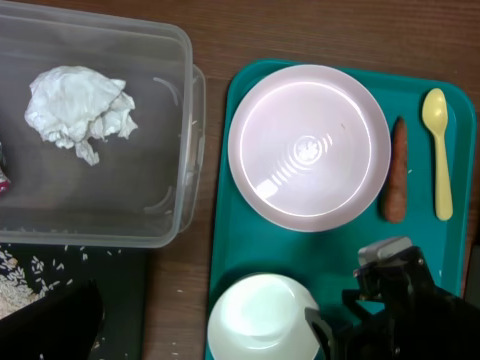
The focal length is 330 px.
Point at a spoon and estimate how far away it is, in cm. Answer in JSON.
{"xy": [433, 110], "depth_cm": 38.7}
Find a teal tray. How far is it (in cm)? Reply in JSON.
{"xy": [255, 246], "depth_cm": 37.7}
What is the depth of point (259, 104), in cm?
36.8
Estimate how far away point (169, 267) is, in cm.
37.0
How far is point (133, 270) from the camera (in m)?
0.360
